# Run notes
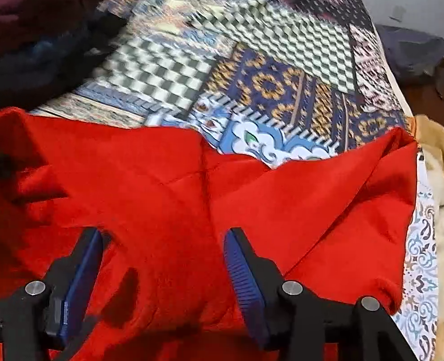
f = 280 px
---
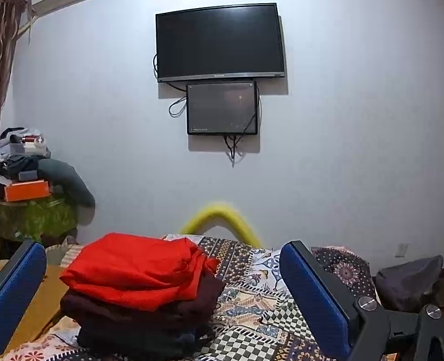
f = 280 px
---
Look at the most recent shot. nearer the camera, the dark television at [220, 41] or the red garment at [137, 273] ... The red garment
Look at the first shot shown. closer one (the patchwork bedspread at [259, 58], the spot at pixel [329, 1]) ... The patchwork bedspread at [259, 58]
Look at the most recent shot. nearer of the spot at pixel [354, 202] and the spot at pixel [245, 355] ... The spot at pixel [245, 355]
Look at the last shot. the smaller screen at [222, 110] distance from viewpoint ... 57.4 inches
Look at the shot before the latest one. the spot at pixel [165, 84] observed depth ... 12.0 inches
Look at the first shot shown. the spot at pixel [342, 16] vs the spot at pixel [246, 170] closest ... The spot at pixel [246, 170]
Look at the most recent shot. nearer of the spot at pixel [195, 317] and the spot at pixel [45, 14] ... The spot at pixel [195, 317]
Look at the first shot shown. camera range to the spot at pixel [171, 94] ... 11.9 inches
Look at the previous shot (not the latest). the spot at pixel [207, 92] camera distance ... 12.1 inches
